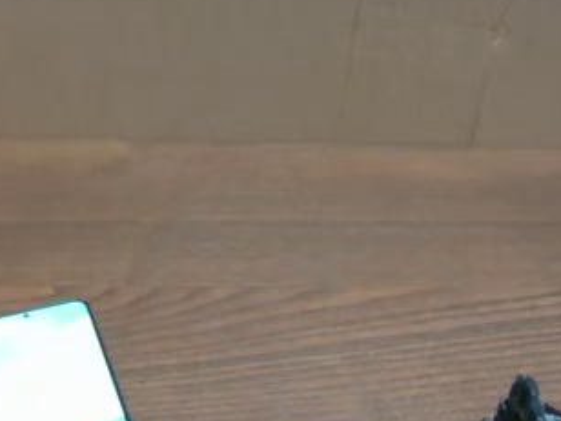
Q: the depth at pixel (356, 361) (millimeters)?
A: 351mm
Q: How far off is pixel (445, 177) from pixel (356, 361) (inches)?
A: 11.2in
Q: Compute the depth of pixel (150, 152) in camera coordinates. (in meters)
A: 0.580m
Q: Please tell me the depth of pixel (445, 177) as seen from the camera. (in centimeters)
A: 58.3cm
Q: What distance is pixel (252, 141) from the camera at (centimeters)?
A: 62.2cm
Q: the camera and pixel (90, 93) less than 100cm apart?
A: yes
